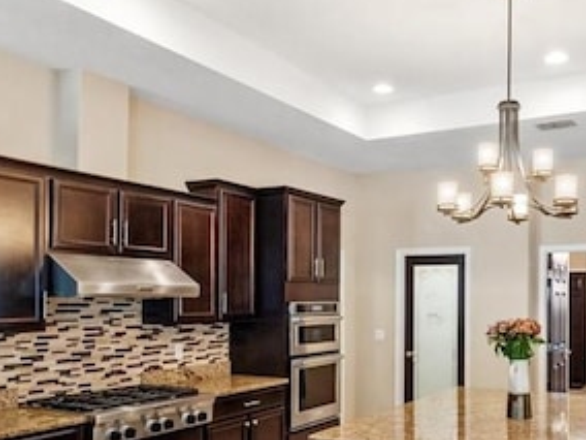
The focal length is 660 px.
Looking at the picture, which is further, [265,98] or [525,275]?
[525,275]

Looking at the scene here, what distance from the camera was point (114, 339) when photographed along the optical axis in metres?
4.78

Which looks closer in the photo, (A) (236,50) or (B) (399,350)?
(A) (236,50)

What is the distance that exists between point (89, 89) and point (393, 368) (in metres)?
4.33

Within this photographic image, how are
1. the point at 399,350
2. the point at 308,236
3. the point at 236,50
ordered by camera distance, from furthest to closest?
1. the point at 399,350
2. the point at 308,236
3. the point at 236,50

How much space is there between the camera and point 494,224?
6782 mm

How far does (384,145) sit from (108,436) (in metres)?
3.75

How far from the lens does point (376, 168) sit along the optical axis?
7452 mm

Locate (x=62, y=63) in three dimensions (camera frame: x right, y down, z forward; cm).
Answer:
(-139, -95, 450)

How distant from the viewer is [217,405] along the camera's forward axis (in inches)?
184

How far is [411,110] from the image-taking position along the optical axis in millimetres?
6017

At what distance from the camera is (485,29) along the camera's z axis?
4432 millimetres

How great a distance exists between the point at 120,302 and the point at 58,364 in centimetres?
62

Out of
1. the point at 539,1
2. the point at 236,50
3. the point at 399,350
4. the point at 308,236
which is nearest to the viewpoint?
the point at 539,1

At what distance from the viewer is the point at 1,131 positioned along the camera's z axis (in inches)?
170

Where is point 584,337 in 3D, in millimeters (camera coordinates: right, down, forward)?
(4214, 1683, 8955)

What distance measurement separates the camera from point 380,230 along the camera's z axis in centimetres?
760

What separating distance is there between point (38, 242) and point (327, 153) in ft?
11.3

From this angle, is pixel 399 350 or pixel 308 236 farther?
pixel 399 350

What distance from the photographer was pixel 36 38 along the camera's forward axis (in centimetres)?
411

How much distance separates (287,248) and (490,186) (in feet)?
6.80

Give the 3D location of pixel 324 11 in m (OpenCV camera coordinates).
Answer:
(0.23, -1.30, 4.35)

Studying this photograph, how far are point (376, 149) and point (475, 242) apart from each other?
4.88 ft
